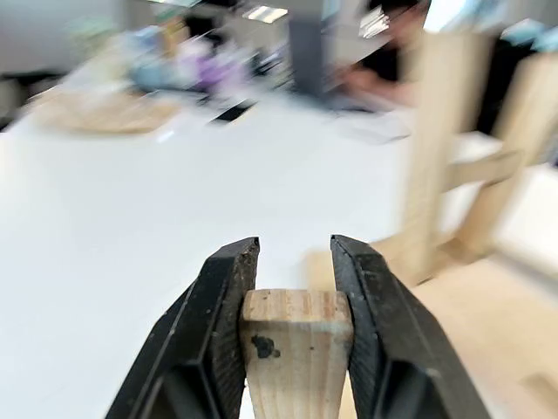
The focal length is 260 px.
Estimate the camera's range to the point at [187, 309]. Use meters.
0.061
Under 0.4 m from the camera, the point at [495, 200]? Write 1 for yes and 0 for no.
1
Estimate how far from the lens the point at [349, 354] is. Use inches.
2.8
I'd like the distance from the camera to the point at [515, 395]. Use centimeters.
19.0
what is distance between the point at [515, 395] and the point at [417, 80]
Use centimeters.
23.5
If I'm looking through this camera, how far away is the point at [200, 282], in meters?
0.068
